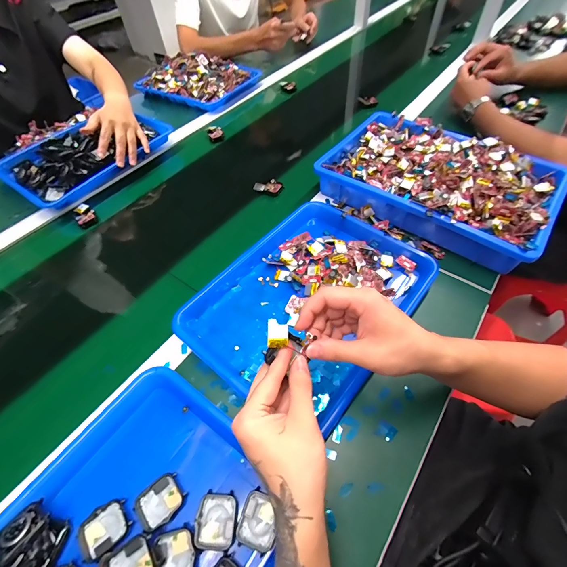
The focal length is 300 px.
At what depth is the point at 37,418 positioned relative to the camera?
2.732ft

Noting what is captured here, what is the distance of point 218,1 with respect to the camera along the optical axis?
1.021 meters

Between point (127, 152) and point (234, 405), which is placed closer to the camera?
point (234, 405)

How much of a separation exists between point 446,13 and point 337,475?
2.407 m

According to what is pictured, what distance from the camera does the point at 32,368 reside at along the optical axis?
82.9 cm

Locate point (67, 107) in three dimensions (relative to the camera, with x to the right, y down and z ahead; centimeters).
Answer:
(-60.5, -49.4, 85.4)

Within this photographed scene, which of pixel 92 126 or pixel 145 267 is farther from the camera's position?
pixel 145 267

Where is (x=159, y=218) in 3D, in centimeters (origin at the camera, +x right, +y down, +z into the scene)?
(-65.1, -34.3, 160.2)

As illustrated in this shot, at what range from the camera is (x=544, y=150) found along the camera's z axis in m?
0.542

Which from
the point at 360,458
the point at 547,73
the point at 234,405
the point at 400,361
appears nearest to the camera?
the point at 400,361

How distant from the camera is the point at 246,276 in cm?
47.7

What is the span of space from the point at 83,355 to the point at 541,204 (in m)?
1.136

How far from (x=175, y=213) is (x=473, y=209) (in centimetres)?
147.3

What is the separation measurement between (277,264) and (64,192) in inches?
17.70

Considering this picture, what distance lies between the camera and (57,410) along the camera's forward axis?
0.867 metres

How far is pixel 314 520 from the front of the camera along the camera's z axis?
22.4cm

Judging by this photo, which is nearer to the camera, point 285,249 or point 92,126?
point 285,249

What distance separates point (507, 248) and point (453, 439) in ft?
0.983

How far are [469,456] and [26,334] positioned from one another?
103.5 cm

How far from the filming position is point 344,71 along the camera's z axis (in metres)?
1.261

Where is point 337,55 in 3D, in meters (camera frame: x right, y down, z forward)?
(0.216, -0.909, 1.212)

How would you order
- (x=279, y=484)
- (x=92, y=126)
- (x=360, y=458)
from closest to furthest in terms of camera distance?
(x=279, y=484), (x=360, y=458), (x=92, y=126)

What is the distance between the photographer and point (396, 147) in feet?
1.914
